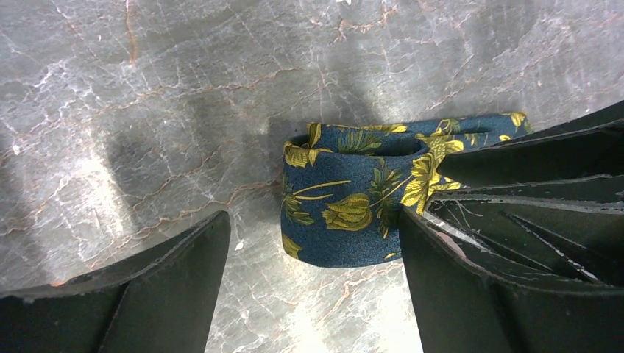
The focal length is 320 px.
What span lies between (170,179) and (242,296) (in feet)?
0.257

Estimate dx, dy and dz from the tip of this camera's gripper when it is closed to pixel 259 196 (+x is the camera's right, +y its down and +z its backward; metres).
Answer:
(-0.030, -0.008, -0.028)

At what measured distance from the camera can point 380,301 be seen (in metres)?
0.228

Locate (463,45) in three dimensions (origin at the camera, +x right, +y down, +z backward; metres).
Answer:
(0.103, -0.092, -0.221)

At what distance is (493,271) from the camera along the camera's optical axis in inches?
3.07

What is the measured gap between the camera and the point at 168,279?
86 millimetres

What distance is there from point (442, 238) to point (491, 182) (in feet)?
0.289

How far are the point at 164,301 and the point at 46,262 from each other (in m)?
0.099

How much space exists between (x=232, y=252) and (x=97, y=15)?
128 millimetres

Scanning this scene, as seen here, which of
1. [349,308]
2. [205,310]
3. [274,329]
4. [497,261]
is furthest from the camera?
[349,308]

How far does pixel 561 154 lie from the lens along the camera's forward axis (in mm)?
146

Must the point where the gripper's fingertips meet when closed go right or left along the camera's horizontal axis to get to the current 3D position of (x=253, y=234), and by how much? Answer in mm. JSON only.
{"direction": "left", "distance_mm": 34}

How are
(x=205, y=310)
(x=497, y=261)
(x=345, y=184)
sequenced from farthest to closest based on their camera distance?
(x=345, y=184) → (x=205, y=310) → (x=497, y=261)

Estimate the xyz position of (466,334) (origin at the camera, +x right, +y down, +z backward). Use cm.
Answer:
(3.9, 4.1, -8.1)

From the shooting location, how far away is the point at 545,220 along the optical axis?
0.131m

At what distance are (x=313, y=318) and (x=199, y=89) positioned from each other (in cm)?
15.5

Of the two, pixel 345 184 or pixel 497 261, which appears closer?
pixel 497 261

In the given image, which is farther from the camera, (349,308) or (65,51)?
(349,308)

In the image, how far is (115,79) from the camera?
0.141 meters

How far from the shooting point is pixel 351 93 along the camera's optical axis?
0.626 feet

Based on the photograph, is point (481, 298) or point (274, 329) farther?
point (274, 329)

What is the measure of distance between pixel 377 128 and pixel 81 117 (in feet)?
0.506

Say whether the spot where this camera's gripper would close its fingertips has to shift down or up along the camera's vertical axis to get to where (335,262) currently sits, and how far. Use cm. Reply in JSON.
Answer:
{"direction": "down", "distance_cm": 2.1}

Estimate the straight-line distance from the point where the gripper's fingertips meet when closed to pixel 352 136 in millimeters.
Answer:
45

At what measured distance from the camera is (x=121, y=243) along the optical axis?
15.3 cm

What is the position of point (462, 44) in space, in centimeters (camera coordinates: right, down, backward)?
(10.1, -9.3, -22.0)

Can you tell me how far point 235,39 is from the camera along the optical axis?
159mm
